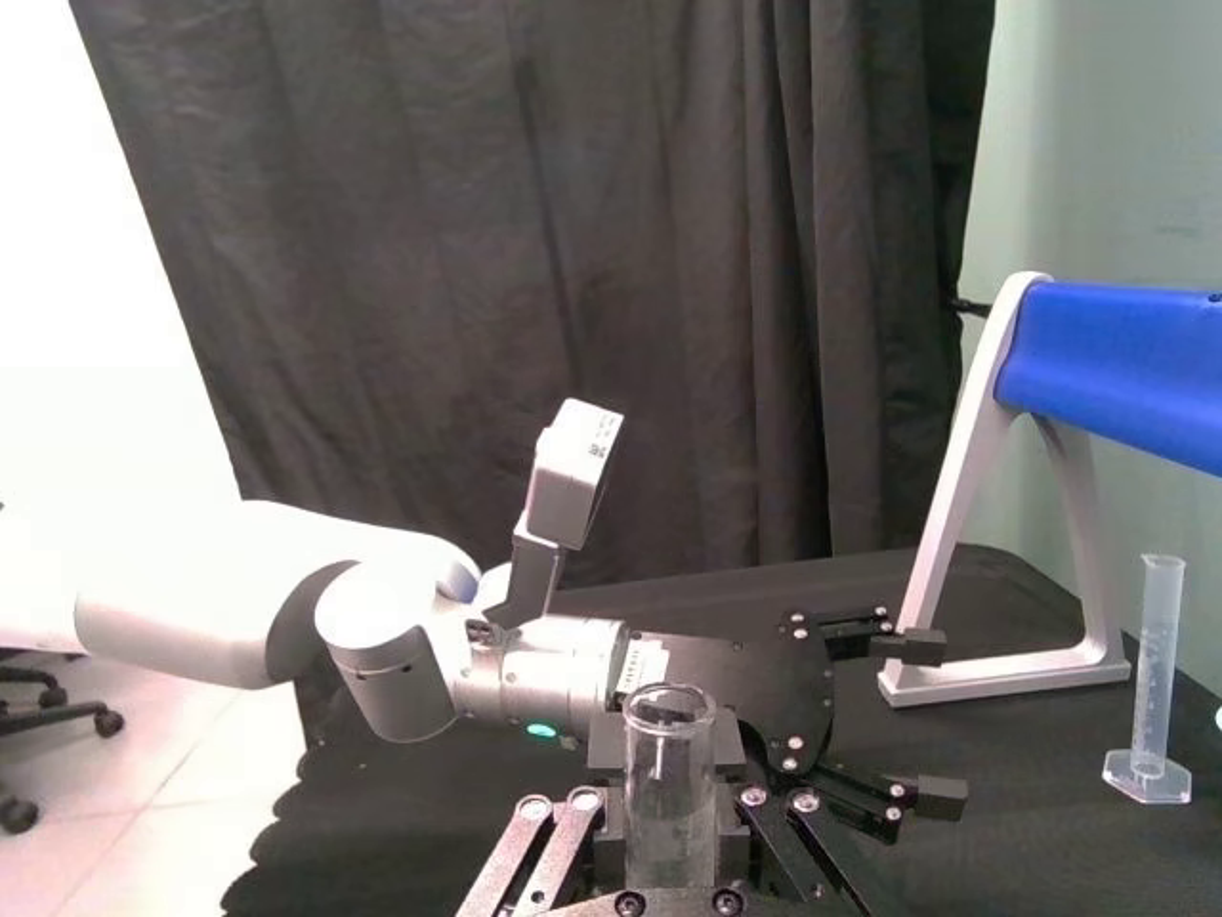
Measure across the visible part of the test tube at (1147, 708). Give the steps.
True size ≈ 13.7 cm
Edges: (1147, 554), (1147, 803)
Apparent size = 803 - 554 = 249 px
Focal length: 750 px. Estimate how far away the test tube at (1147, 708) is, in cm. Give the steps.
Depth = focal length × true size / apparent size = 750 × 13.7 / 249 = 41.3 cm
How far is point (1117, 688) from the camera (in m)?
0.495
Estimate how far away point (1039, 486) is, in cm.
113.4
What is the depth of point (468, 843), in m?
0.432
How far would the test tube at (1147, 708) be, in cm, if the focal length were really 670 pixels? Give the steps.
Depth = focal length × true size / apparent size = 670 × 13.7 / 249 = 36.9 cm
